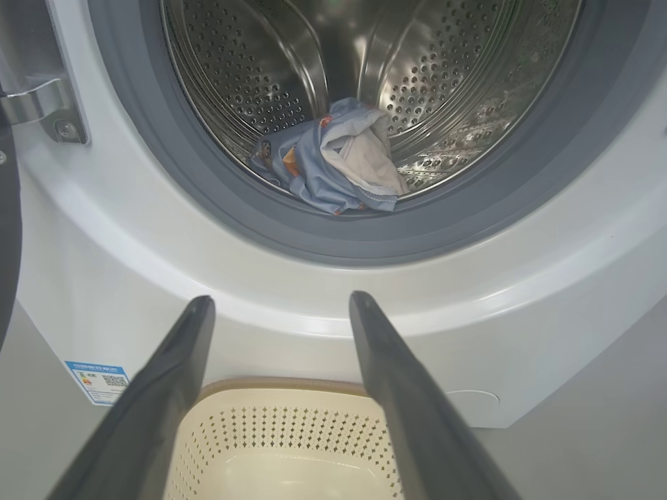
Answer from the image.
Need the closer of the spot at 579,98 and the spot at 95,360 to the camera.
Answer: The spot at 579,98.
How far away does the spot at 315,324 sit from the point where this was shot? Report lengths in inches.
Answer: 12.6 in.
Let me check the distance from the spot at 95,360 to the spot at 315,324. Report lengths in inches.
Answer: 9.5 in.
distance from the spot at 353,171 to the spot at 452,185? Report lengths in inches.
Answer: 3.4 in.
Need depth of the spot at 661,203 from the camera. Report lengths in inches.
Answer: 10.0 in.
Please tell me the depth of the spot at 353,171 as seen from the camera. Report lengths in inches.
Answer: 12.5 in.
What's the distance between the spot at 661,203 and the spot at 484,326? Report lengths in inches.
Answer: 6.1 in.
